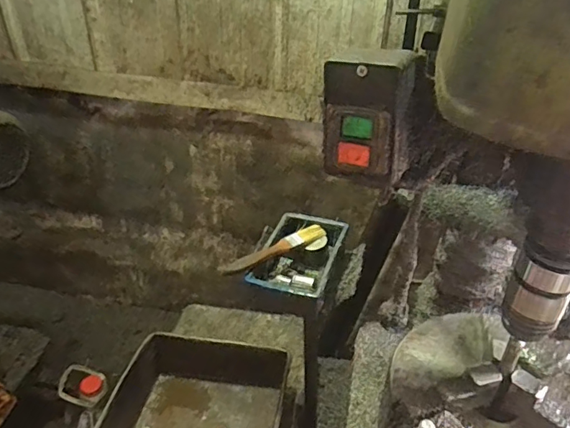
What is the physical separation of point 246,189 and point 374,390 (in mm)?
1022

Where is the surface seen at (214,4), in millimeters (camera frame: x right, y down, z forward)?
(-168, -500, 1159)

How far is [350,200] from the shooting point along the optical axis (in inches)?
57.64

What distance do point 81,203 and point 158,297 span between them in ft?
1.53

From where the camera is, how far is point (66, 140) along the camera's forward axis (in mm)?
1557

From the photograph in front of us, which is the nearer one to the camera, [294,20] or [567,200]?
[567,200]

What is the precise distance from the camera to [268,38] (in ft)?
3.81

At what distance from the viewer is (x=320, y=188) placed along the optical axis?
1.47m

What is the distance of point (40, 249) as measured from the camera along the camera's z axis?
188.8 centimetres

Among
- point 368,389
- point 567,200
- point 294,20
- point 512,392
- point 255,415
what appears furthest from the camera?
point 294,20

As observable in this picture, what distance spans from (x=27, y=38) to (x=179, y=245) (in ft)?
2.57

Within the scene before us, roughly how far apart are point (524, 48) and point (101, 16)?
49.93 inches

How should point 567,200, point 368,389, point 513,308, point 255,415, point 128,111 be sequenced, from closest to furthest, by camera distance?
point 567,200 < point 513,308 < point 368,389 < point 255,415 < point 128,111

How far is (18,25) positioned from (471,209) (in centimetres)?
134.1

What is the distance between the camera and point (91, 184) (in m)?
1.66

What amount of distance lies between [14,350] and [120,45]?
2.785ft

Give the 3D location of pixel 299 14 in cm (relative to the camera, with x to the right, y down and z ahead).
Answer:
(3.4, -46.1, 111.6)

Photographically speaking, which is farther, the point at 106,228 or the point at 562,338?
the point at 106,228

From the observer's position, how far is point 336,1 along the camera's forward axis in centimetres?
109.0

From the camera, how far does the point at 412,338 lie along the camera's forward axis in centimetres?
49.0

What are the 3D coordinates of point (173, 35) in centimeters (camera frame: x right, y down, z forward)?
(-28.1, -44.9, 123.2)

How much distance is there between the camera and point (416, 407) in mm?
417

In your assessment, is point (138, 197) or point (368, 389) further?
point (138, 197)
